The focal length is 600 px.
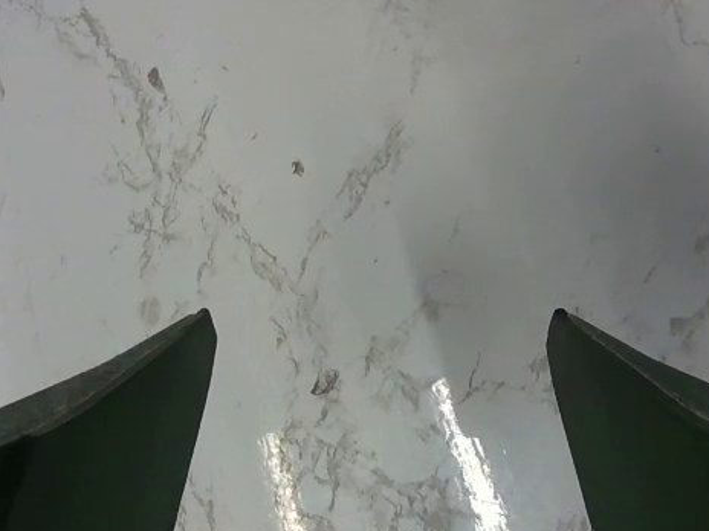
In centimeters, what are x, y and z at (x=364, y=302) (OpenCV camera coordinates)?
(0.4, 1.3, 21.7)

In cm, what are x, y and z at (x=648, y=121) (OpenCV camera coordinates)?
(8.8, -4.3, 17.2)

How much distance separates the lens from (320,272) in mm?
227

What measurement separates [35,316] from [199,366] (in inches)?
8.30

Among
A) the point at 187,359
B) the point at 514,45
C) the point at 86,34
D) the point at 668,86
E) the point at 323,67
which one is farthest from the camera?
the point at 86,34

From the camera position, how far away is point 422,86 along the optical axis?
0.210 meters

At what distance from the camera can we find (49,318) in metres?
0.305

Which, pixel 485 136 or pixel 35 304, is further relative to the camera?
pixel 35 304

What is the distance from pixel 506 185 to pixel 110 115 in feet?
0.657

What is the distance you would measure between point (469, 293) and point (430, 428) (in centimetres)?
4.7

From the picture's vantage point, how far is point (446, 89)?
20.5cm

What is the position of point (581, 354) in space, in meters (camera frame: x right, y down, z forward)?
(0.049, 0.019, 0.126)

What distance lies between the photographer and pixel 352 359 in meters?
0.218

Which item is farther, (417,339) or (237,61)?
(237,61)

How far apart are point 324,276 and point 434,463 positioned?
77 mm

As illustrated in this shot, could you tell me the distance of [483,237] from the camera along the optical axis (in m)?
0.196

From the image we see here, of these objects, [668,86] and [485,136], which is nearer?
[668,86]

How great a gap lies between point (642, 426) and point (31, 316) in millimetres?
304

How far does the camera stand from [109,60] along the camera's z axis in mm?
295

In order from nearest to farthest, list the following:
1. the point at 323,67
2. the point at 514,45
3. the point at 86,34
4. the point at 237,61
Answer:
the point at 514,45 → the point at 323,67 → the point at 237,61 → the point at 86,34

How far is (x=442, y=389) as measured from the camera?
20.0cm

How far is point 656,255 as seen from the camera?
0.556 feet
